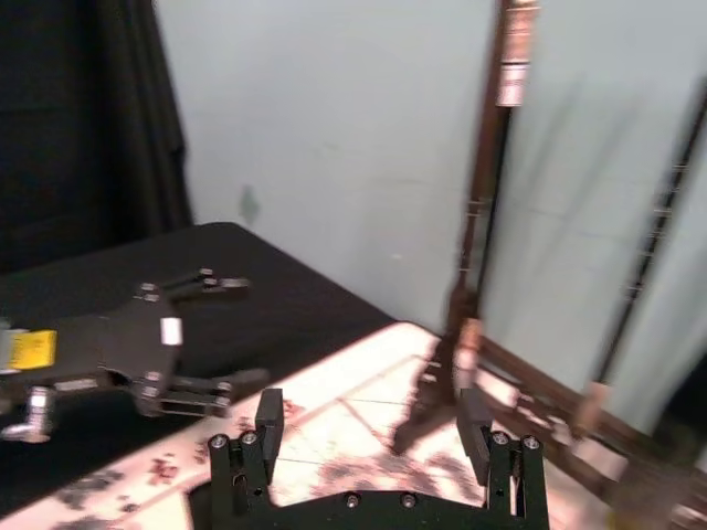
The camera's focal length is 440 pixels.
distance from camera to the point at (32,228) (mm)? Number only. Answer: 824
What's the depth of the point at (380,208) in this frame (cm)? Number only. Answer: 53.9
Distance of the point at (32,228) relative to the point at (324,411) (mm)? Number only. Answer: 755
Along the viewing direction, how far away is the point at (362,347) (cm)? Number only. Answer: 46.3
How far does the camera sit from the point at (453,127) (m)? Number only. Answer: 0.413
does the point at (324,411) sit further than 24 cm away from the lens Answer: yep
